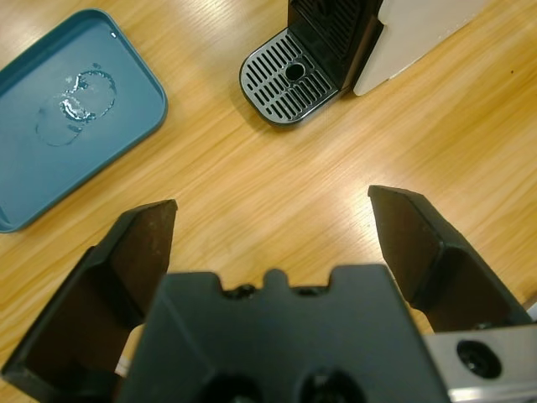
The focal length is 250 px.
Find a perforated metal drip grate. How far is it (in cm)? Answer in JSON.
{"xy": [284, 83], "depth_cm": 24.3}
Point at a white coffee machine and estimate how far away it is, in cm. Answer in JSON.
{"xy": [338, 46], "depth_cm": 20.4}
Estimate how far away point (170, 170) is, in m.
0.27
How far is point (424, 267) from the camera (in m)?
0.08
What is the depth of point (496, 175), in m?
0.26
